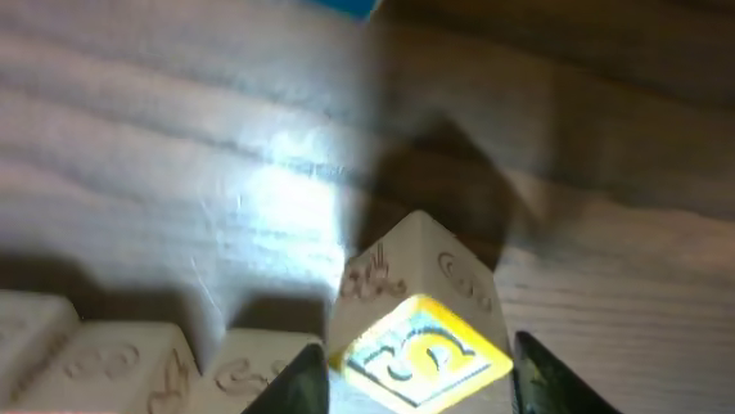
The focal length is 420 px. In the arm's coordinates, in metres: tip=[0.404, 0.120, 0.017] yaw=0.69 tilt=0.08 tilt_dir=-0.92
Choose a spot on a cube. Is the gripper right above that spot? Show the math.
Cube: pixel (414, 292)
Going straight down, the gripper lands at: (406, 372)
Offset right in the picture ≈ 0.002 m
Offset up in the picture ≈ 0.024 m
Picture right, in the arm's axes = (cos(yaw), sin(yaw)) = (cos(0.69), sin(0.69)) = (0.771, 0.637)
Picture up, in the arm's axes = (-sin(yaw), cos(yaw)) = (-0.637, 0.771)
Move = offset right * picture right + offset up * picture up = 0.002 * (0.771, 0.637) + 0.024 * (-0.637, 0.771) = (-0.014, 0.020) m
New position = tip + move = (0.404, 0.120) + (-0.014, 0.020) = (0.390, 0.140) m
Length of the move = sqrt((-0.014)^2 + 0.020^2) = 0.024 m
Lined up (within 0.02 m)? 0.024 >= 0.02, so no
